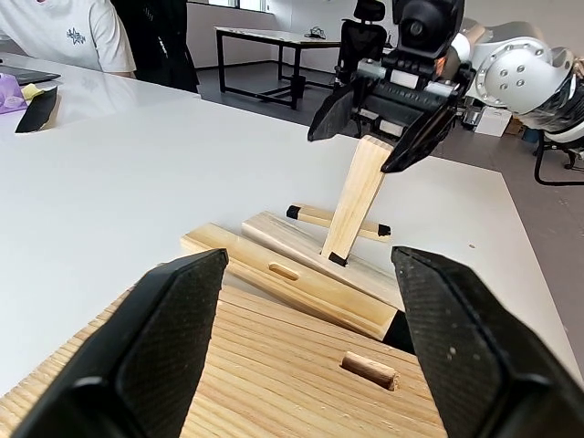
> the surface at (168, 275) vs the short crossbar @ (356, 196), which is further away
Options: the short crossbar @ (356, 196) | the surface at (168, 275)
the short crossbar @ (356, 196)
